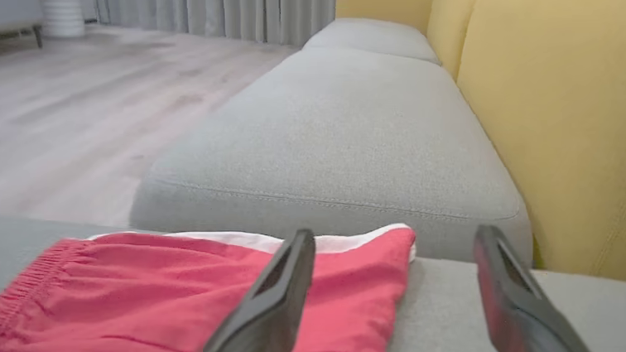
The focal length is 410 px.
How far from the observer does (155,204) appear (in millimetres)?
570

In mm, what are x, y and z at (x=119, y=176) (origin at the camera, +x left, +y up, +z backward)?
(549, -6, -1295)

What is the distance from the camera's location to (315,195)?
540mm

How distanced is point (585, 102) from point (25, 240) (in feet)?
2.070

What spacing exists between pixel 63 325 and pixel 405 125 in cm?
59.5

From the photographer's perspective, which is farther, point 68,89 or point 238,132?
point 68,89

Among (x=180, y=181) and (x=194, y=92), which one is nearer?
(x=180, y=181)

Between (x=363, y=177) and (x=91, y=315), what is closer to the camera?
(x=91, y=315)

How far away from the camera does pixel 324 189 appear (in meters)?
0.545

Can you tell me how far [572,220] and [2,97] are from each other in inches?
85.03

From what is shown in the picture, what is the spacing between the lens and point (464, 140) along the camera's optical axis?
2.320ft

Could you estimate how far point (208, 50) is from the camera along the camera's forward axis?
3.057 meters

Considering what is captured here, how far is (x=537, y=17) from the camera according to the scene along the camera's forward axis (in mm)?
725

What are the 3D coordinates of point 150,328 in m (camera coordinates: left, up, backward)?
(0.083, -0.079, -0.222)

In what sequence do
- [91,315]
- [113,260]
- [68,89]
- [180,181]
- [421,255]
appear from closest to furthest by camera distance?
[91,315], [113,260], [421,255], [180,181], [68,89]

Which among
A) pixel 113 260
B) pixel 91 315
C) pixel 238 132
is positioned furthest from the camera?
pixel 238 132

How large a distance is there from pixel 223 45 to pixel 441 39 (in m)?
1.992

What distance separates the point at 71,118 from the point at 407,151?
152.5 centimetres

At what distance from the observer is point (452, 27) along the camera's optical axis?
1530 millimetres

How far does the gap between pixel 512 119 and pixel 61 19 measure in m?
3.099

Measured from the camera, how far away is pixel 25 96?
1921mm

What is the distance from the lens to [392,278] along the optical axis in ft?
0.957

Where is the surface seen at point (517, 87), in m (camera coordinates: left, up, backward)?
(-0.402, 0.178, -0.763)
